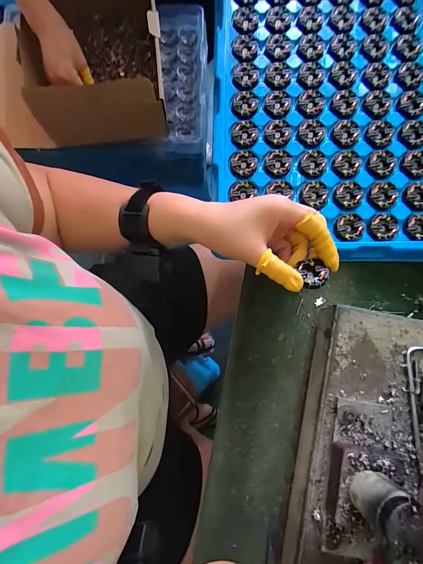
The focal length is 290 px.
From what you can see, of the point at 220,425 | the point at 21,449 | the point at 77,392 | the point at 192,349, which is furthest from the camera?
the point at 192,349

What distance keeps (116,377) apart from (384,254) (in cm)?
31.6

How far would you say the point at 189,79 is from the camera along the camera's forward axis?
0.59 m

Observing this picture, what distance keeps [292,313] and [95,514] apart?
261 millimetres

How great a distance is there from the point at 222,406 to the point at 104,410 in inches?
5.52

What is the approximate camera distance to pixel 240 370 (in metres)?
0.32

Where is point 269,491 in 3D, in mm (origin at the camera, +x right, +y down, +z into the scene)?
(62, 226, 285)

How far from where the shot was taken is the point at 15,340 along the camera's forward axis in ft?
0.58

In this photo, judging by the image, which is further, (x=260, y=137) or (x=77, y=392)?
(x=260, y=137)

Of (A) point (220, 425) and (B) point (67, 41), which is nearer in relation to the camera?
(A) point (220, 425)

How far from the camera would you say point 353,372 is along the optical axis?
26.8cm

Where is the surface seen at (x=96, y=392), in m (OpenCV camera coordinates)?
(-0.091, 0.090, 0.217)

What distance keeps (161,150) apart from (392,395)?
54.1 centimetres

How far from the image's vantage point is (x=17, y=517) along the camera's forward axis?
6.27 inches

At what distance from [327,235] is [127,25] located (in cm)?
54.5

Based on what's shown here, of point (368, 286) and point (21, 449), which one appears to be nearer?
point (21, 449)

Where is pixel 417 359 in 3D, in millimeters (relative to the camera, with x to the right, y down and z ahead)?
(197, 77, 272)

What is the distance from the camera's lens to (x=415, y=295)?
33.8 cm

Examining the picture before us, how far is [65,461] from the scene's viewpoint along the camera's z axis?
19.1 cm

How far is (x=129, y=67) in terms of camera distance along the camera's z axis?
1.841ft

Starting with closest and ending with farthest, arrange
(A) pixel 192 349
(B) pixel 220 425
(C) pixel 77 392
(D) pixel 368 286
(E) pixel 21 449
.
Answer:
(E) pixel 21 449 < (C) pixel 77 392 < (B) pixel 220 425 < (D) pixel 368 286 < (A) pixel 192 349

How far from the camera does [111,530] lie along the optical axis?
203 mm

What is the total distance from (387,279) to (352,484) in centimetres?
22.4
